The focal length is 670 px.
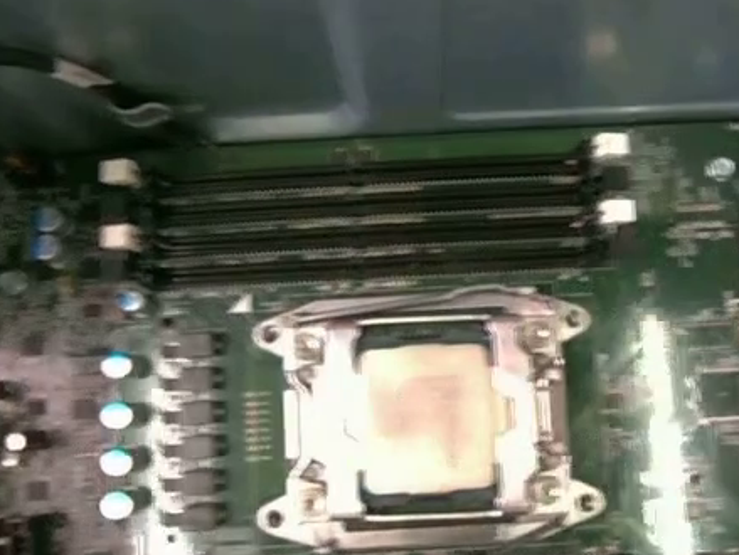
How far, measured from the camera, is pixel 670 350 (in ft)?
0.656

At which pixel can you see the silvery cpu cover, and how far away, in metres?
(305, 406), 0.200 metres

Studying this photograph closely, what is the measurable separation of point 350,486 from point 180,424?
0.178 feet

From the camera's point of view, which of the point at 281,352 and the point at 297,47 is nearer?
the point at 297,47

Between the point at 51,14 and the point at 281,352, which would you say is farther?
the point at 281,352

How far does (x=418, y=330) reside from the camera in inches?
7.99

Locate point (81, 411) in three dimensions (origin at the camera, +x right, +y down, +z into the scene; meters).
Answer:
(-0.088, 0.041, 0.209)

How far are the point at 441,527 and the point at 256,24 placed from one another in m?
0.145

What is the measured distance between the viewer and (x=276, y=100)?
0.206 metres

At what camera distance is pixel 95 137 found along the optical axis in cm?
21.8

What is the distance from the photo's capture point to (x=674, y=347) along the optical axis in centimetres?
20.0

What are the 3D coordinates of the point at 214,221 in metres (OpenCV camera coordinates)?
(-0.048, -0.017, 0.215)

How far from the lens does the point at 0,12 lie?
0.522 feet

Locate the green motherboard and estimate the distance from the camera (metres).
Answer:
[724, 424], 0.194 metres

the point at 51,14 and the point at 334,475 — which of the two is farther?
the point at 334,475

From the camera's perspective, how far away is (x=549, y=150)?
0.701ft

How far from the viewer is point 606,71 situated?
7.36 inches

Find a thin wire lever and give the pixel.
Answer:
(446, 293)

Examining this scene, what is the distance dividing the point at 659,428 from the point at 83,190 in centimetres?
19.7

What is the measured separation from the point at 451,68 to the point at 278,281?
82 millimetres
